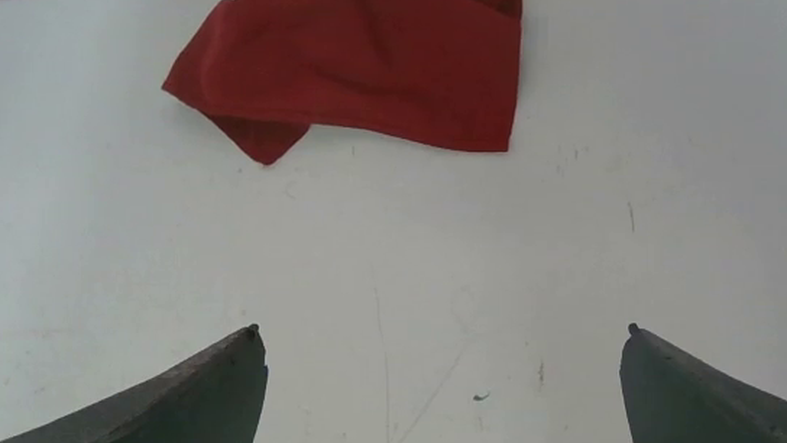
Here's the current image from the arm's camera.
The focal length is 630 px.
Are the gripper fingertips closer than 30 centimeters to the cloth at 363,39?
no
